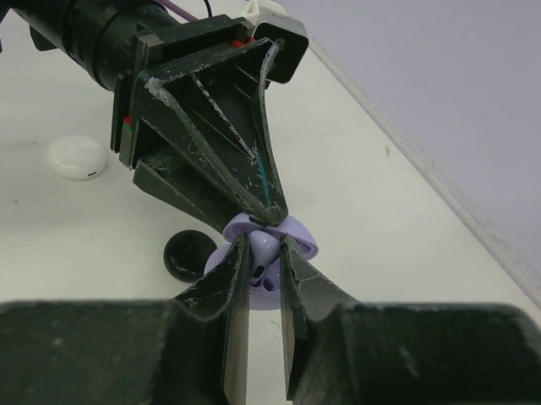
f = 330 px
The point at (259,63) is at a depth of eight inches.
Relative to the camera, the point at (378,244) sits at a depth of sixteen inches.
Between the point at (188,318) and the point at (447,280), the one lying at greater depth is the point at (447,280).
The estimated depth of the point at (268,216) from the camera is six inches.
